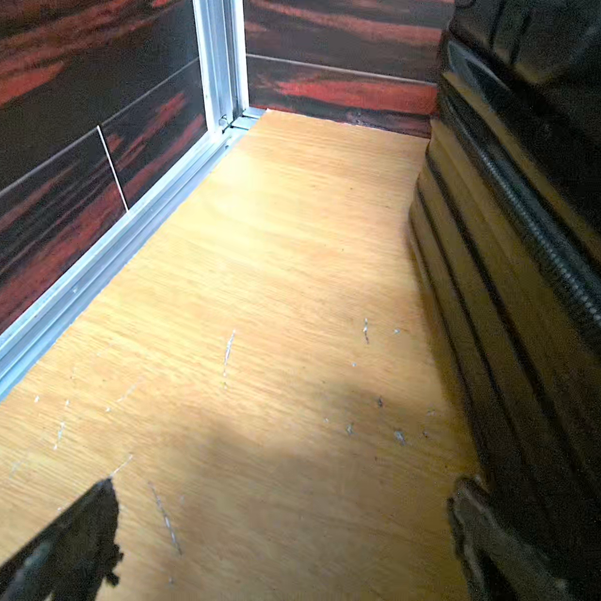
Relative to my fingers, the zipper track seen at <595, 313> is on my right.
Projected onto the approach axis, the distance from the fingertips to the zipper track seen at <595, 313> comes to 1.0 cm.
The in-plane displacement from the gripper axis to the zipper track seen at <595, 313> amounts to 8.1 cm to the right and 4.8 cm up.
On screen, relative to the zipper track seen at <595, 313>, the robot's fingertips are lower.
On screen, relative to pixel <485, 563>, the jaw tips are higher.
